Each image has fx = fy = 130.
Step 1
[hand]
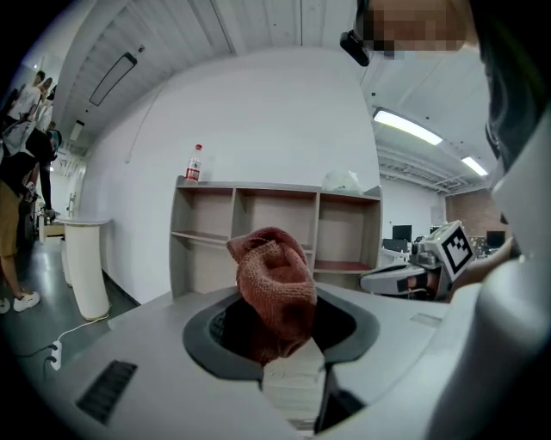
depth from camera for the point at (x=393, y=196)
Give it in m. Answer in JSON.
{"answer_m": 2.744}
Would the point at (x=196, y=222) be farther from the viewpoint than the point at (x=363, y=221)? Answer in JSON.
{"answer": true}
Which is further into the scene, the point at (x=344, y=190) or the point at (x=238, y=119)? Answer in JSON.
{"answer": "point at (x=238, y=119)"}
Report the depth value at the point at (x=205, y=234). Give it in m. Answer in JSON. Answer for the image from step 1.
{"answer_m": 0.573}
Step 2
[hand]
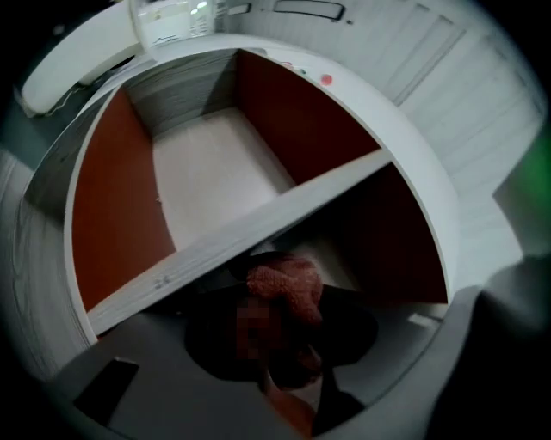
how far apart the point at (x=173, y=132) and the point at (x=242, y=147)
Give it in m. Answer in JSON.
{"answer_m": 0.156}
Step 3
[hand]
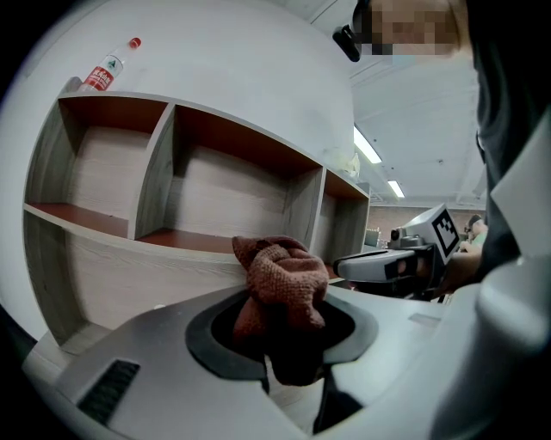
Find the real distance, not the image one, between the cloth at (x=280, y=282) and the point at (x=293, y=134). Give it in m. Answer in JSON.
{"answer_m": 0.437}
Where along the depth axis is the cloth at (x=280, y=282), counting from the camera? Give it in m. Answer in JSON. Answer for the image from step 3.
{"answer_m": 0.076}
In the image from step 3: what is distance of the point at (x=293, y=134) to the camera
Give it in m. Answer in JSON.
{"answer_m": 0.375}
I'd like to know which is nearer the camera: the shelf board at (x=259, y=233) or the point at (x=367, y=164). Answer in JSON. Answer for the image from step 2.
{"answer": "shelf board at (x=259, y=233)"}
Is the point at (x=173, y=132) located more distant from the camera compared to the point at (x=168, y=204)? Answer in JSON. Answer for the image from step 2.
{"answer": true}
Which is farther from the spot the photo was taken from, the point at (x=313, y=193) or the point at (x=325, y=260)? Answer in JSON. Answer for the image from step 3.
{"answer": "point at (x=325, y=260)"}
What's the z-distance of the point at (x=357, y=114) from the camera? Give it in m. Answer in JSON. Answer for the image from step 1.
{"answer_m": 0.562}
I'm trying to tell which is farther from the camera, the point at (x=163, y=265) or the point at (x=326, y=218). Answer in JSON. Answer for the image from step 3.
{"answer": "point at (x=326, y=218)"}
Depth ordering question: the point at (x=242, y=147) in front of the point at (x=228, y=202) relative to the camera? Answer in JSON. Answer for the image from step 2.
{"answer": false}
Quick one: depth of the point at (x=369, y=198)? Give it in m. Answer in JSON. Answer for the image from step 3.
{"answer_m": 0.394}
